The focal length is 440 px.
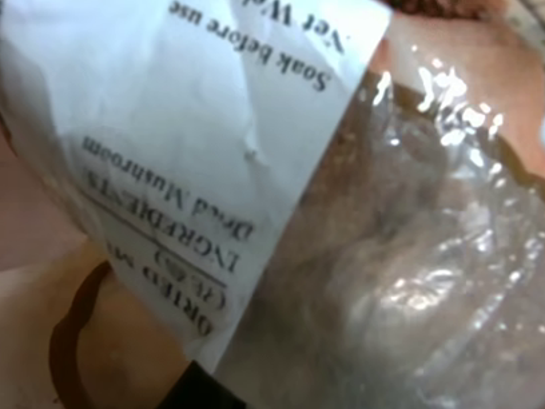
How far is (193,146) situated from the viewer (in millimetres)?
73

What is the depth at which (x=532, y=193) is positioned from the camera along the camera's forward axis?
0.064 metres

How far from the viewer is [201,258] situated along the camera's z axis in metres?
0.079

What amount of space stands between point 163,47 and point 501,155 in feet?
0.179

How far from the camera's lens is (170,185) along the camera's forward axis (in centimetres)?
7.7

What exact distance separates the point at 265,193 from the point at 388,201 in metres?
0.020

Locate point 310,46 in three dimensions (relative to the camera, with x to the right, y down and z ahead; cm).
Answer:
(0.5, -2.3, 6.2)

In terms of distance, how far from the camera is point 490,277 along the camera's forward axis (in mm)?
67

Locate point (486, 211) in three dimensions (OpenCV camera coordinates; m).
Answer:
(0.033, 0.001, 0.065)

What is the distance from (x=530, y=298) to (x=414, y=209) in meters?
0.024

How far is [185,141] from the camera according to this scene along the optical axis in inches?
2.87

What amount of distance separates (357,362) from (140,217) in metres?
0.046

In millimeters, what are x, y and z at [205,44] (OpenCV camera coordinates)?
(-10, -24, 66)

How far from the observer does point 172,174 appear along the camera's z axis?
2.98 inches

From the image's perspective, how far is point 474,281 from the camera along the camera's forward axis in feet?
0.221

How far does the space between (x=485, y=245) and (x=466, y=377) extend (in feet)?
0.077

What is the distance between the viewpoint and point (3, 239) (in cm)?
42.5

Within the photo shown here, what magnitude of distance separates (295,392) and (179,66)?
0.060 metres
